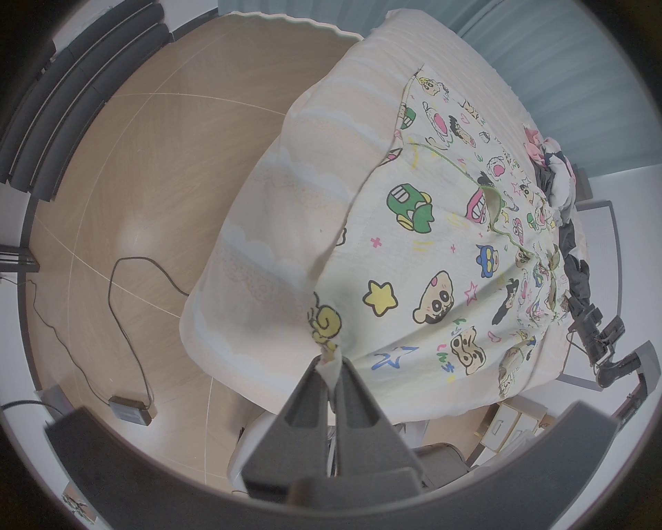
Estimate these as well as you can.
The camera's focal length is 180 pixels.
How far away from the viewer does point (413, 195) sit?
0.131m.
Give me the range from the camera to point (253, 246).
0.124m.
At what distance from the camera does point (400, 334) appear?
0.117m.
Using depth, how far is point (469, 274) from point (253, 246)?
0.187m.
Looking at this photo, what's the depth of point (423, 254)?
0.127m.
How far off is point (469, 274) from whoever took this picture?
0.141m.
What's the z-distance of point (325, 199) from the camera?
0.131m.
